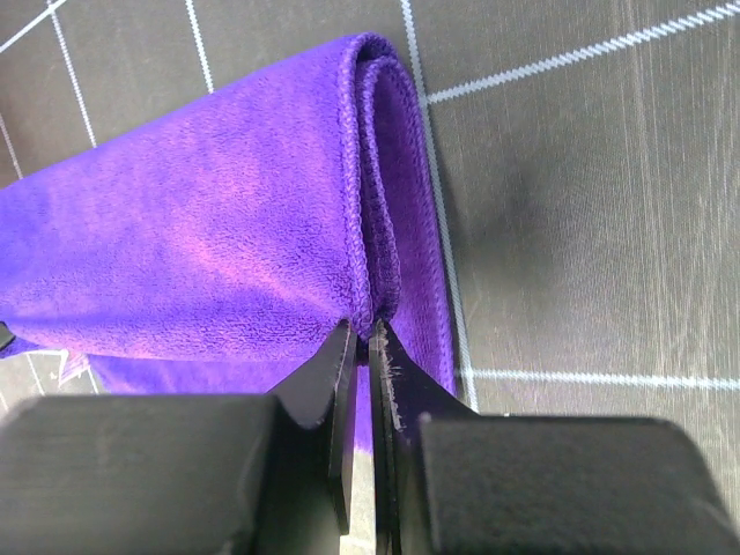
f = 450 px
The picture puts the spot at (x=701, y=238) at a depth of 5.3 inches.
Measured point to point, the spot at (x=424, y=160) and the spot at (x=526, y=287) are 2.3 inches apart.
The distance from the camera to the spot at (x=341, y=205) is 5.9 inches.
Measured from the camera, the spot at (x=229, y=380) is 9.1 inches away.
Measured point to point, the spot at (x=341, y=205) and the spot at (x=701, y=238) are 4.4 inches apart.
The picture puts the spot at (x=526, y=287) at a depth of 6.5 inches.
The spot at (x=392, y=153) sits 6.3 inches from the camera.
